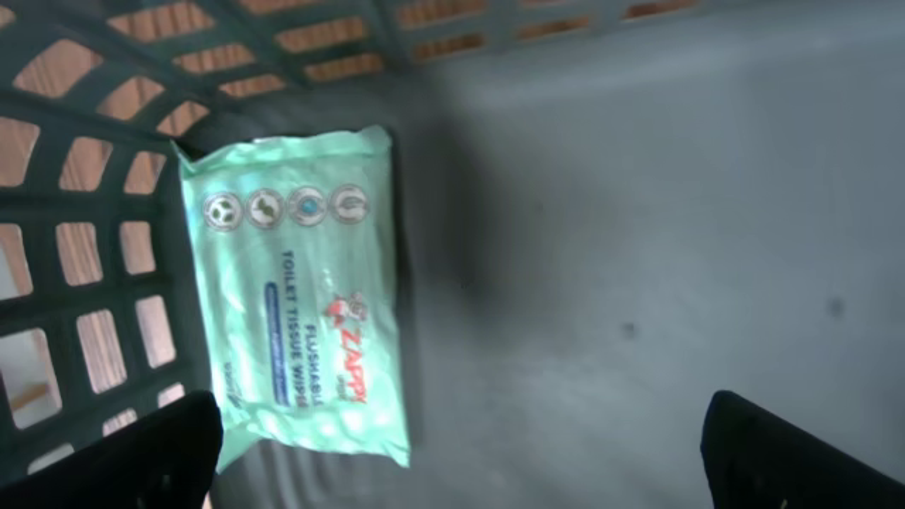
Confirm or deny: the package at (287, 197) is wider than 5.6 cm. yes
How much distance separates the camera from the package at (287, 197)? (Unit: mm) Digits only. 168
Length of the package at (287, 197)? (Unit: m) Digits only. 0.123
